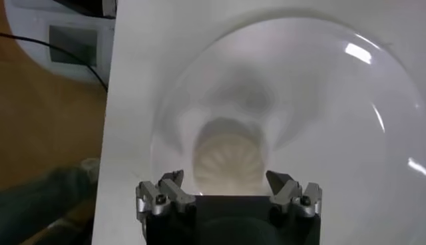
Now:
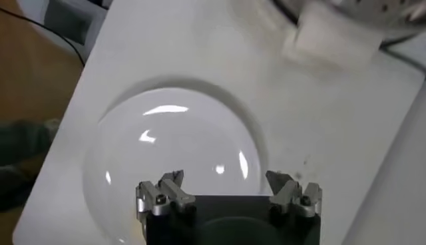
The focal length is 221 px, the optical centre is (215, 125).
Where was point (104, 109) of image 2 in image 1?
[158, 96]
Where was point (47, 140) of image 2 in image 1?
[88, 183]
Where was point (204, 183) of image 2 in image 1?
[335, 163]
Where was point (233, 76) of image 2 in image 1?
out of view
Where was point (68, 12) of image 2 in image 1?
[71, 36]
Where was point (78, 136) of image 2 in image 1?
[133, 147]
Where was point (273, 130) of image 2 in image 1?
[417, 51]
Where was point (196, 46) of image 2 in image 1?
out of view
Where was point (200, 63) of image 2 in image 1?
out of view
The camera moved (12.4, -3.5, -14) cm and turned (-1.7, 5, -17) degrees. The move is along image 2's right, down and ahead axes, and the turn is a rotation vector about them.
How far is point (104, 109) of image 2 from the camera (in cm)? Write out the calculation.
Same point in image 1: (158, 96)
Lens distortion: small
Corrected for the turn = (158, 96) rotated by (1.7, -5, 17) degrees = (149, 70)
Parallax in x = 149 - 104 = 45 px
Pixels from centre = 149 - 215 = -66 px
Depth = (focal length * move right - pixels from centre * move ahead) / parallax = (221 * 12.4 - (-66) * (-14)) / 45 = (2740.4 - 924) / 45 = 1816.4 / 45 = 40.4 cm
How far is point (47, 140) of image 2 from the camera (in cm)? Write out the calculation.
Same point in image 1: (88, 183)
Lens distortion: small
Corrected for the turn = (88, 183) rotated by (1.7, -5, 17) degrees = (50, 135)
Parallax in y = 135 - 140 = -5 px, too small to triangulate
Depth ≈ 103.5 cm
